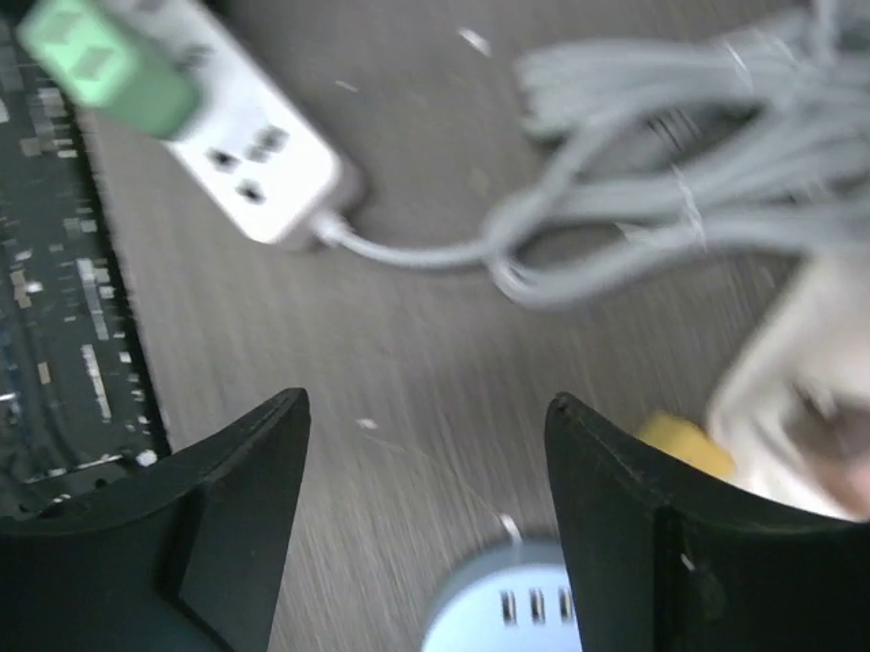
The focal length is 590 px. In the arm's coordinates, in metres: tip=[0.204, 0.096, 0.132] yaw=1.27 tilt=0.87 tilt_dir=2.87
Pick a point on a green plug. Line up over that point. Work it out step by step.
Green plug: pixel (103, 61)
Where the gripper would land: (436, 371)
Offset right in the image ~ -0.110 m
Offset up in the image ~ 0.109 m
Image right, in the arm's axes = (cos(yaw), sin(yaw)) = (cos(1.27), sin(1.27)) = (0.296, 0.955)
Image up, in the arm's axes = (-sin(yaw), cos(yaw)) = (-0.955, 0.296)
Move = offset right * image right + offset up * image up = -0.110 * (0.296, 0.955) + 0.109 * (-0.955, 0.296) = (-0.137, -0.073) m
Target = tip + move = (0.204, 0.096) + (-0.137, -0.073) = (0.067, 0.023) m
Length of the move = sqrt((-0.137)**2 + (-0.073)**2) = 0.155 m
Lined up to begin with (within 0.02 m)? 0.155 >= 0.02, so no
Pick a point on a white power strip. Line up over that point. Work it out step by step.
White power strip: pixel (275, 177)
Where the gripper would land: (436, 371)
Offset right in the image ~ -0.062 m
Offset up in the image ~ 0.079 m
Image right, in the arm's axes = (cos(yaw), sin(yaw)) = (cos(1.27), sin(1.27)) = (0.296, 0.955)
Image up, in the arm's axes = (-sin(yaw), cos(yaw)) = (-0.955, 0.296)
Move = offset right * image right + offset up * image up = -0.062 * (0.296, 0.955) + 0.079 * (-0.955, 0.296) = (-0.094, -0.036) m
Target = tip + move = (0.204, 0.096) + (-0.094, -0.036) = (0.110, 0.060) m
Length of the move = sqrt((-0.094)**2 + (-0.036)**2) = 0.101 m
Lined up to begin with (within 0.02 m)? 0.101 >= 0.02, so no
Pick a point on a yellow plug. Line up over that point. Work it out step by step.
Yellow plug: pixel (668, 431)
Where the gripper would land: (436, 371)
Offset right in the image ~ 0.096 m
Offset up in the image ~ -0.023 m
Image right, in the arm's axes = (cos(yaw), sin(yaw)) = (cos(1.27), sin(1.27)) = (0.296, 0.955)
Image up, in the arm's axes = (-sin(yaw), cos(yaw)) = (-0.955, 0.296)
Move = offset right * image right + offset up * image up = 0.096 * (0.296, 0.955) + (-0.023) * (-0.955, 0.296) = (0.050, 0.085) m
Target = tip + move = (0.204, 0.096) + (0.050, 0.085) = (0.254, 0.181) m
Length of the move = sqrt(0.050**2 + 0.085**2) = 0.099 m
Lined up to begin with (within 0.02 m)? 0.099 >= 0.02, so no
